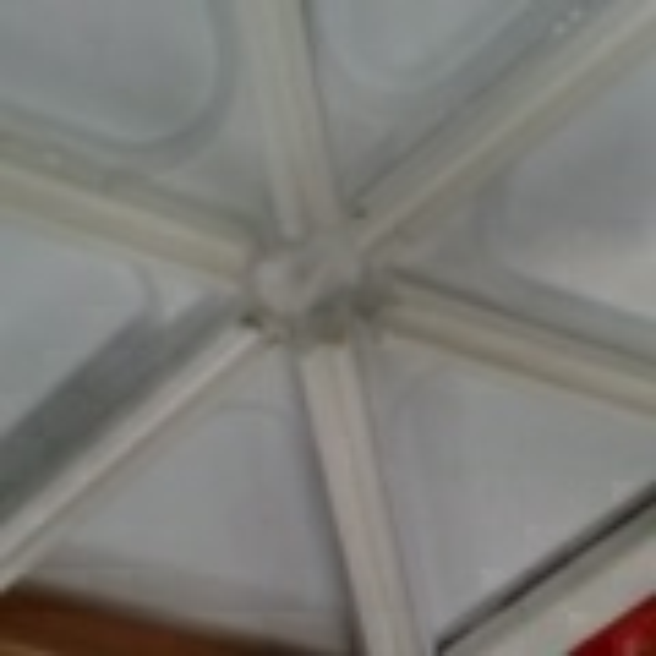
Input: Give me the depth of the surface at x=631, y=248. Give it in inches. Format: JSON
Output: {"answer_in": 5.3}
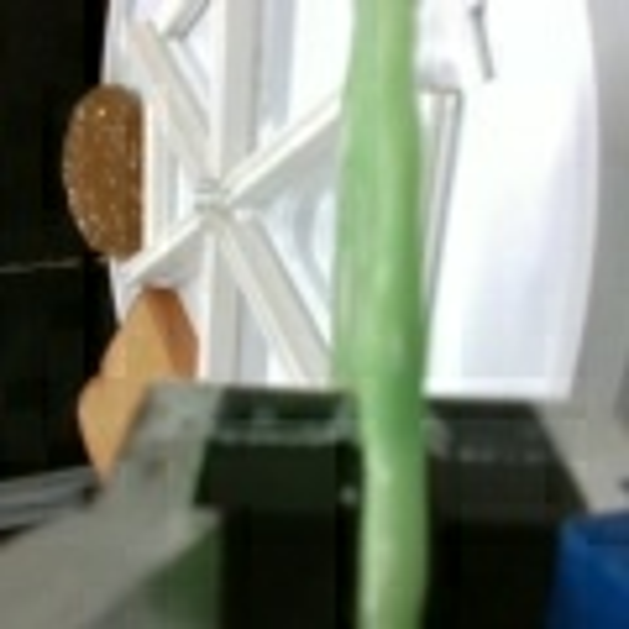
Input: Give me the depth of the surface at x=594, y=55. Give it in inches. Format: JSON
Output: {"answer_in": 5.1}
